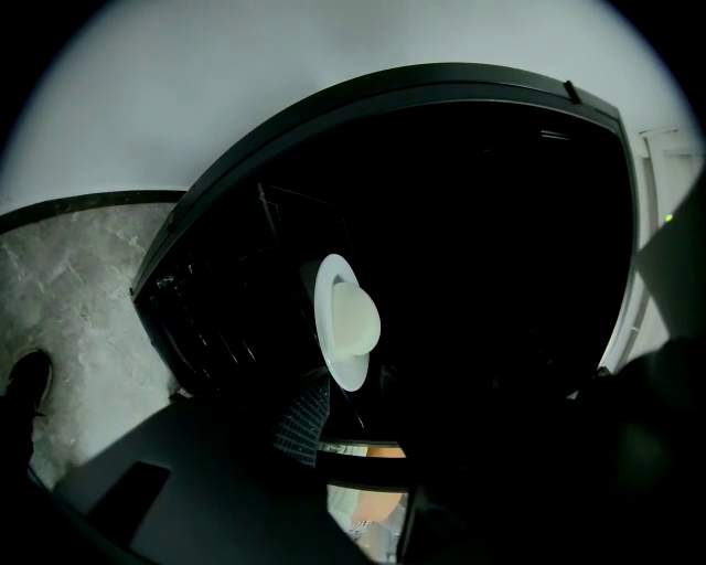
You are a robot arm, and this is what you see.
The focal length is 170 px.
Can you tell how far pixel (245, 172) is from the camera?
9.1 centimeters.

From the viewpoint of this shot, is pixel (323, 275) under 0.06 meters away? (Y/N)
N.

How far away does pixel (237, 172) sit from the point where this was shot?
9.1 centimeters.

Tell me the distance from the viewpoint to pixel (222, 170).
9.1 centimeters.

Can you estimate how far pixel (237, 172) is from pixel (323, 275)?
10.7 centimeters.

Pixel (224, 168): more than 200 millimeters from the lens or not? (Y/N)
N.

